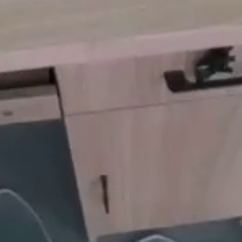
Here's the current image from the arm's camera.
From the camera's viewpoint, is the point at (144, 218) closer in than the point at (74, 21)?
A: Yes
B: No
B
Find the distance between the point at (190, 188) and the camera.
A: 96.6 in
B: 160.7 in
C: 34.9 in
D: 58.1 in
C
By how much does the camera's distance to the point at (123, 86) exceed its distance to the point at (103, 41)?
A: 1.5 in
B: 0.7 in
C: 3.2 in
C
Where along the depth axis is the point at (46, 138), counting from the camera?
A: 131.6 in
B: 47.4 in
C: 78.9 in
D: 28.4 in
B
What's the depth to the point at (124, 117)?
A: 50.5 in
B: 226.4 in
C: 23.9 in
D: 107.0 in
C
